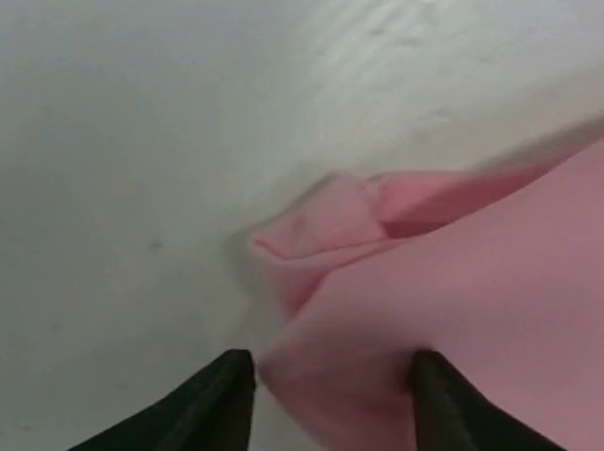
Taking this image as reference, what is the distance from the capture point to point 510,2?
0.498 ft

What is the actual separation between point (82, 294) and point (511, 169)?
0.107 meters

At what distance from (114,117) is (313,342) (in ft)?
0.220

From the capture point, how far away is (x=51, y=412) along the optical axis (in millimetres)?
167

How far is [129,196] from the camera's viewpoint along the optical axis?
15.6 centimetres

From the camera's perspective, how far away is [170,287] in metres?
0.161

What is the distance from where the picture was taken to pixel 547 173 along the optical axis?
0.149m

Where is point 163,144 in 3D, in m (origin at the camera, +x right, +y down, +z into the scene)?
(-0.031, -0.018, 0.154)

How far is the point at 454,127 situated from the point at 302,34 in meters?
0.041

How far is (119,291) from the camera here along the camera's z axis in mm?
161

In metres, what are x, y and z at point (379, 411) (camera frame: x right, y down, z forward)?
(0.018, 0.044, 0.153)

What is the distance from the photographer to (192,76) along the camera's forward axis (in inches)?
5.94

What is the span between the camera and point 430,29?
0.152 meters

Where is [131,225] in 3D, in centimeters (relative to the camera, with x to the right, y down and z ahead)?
(-3.9, 0.0, 15.7)

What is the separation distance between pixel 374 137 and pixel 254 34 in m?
0.035

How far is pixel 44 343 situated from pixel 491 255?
10.9 centimetres

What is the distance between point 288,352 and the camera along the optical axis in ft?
0.508

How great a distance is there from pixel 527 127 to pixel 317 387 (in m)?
0.080
